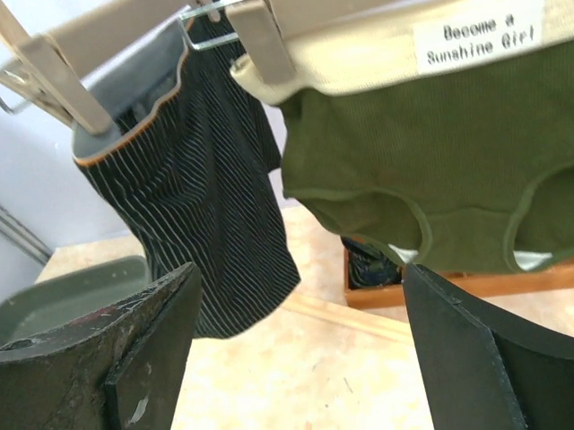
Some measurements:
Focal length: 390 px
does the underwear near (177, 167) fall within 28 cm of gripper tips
yes

